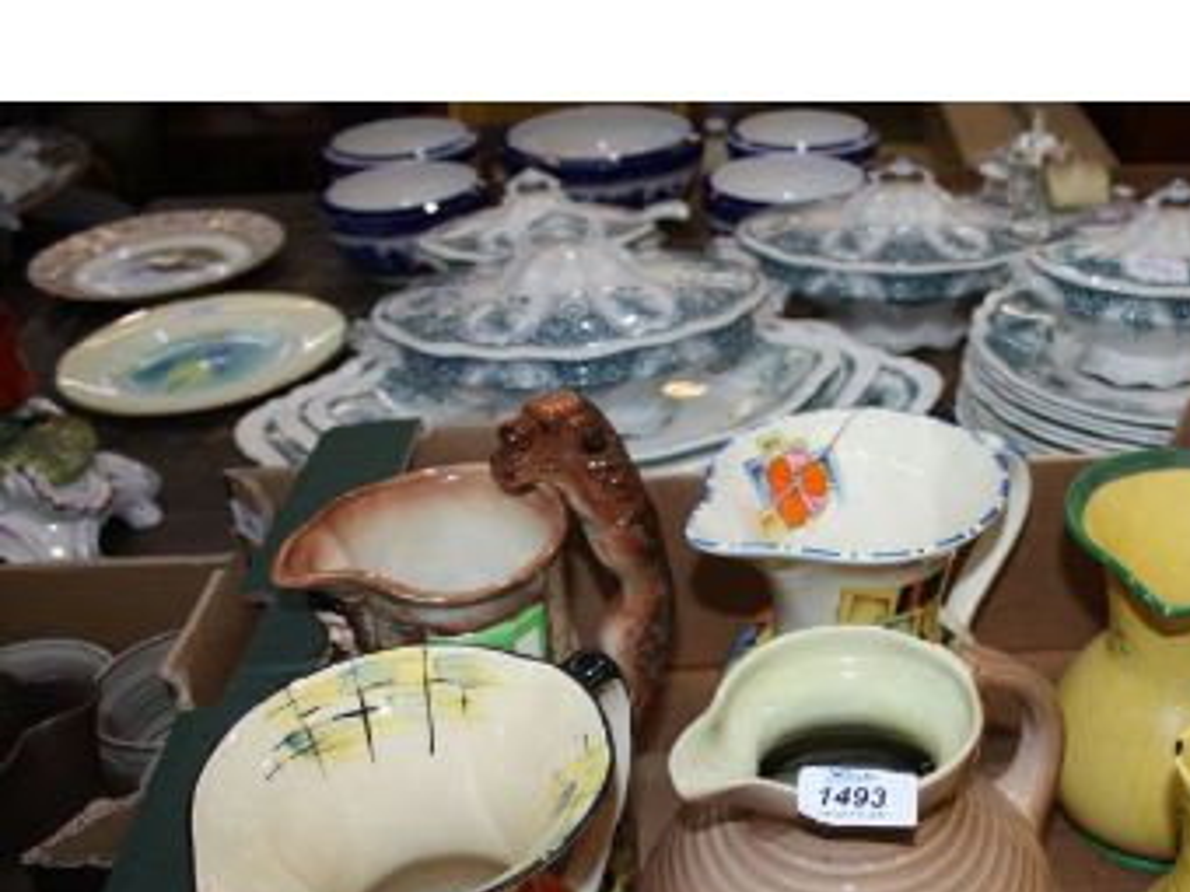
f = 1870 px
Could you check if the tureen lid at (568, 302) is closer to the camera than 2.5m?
Yes.
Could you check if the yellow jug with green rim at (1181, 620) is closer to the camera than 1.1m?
Yes.
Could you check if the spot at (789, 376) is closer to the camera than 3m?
Yes.
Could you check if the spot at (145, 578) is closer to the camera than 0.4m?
No.
